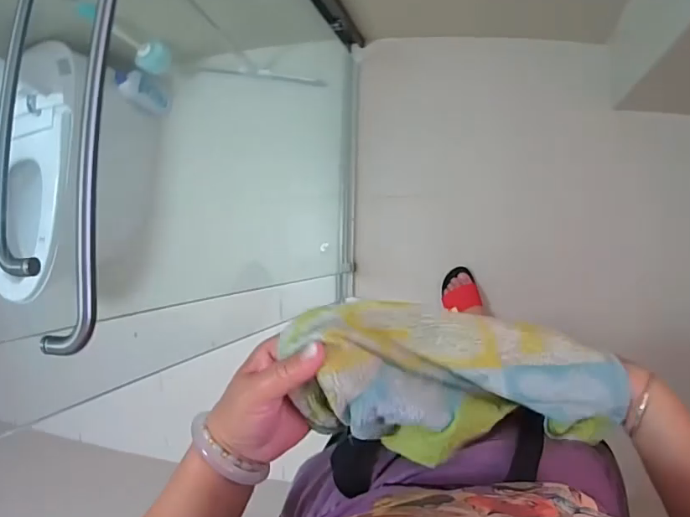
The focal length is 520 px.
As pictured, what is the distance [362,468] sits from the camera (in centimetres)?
37.0

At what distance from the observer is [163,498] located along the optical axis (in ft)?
1.089

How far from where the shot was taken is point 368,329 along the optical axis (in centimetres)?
34.0

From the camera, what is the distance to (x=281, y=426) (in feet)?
1.139

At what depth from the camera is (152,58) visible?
114.9 cm

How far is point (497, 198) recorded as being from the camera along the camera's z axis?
115.5cm

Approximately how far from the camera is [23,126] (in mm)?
977

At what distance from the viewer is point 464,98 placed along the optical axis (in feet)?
3.791

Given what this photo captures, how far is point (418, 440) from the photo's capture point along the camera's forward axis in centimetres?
33.5

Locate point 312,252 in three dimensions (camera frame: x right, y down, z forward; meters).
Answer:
(-0.077, -0.014, 1.241)

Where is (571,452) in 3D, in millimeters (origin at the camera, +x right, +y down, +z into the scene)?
(179, 151, 360)

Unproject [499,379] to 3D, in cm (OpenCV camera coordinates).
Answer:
(11.1, 8.6, 35.2)
